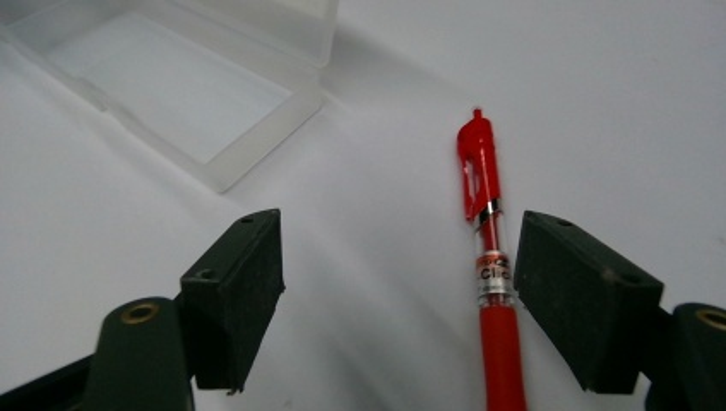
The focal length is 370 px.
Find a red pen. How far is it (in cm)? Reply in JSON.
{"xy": [482, 192], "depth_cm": 14.7}
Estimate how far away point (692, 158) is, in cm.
16.1
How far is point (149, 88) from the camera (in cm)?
20.0
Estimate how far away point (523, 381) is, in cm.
11.5
